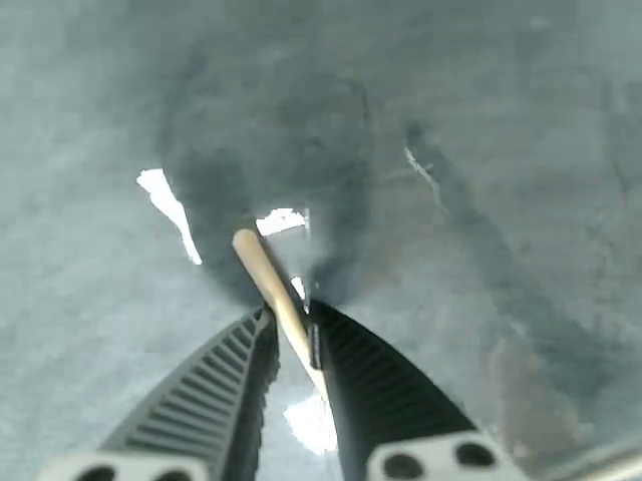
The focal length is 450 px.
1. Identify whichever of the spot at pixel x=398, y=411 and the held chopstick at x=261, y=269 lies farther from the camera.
The held chopstick at x=261, y=269, it's more distant.
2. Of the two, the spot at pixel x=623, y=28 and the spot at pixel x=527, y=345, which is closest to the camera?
I'd say the spot at pixel x=623, y=28.
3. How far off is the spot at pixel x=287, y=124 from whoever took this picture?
Approximately 94 mm.
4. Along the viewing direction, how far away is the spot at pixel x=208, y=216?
The camera is 105 mm from the spot at pixel x=208, y=216.
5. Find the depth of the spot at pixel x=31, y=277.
The spot at pixel x=31, y=277 sits about 109 mm away.
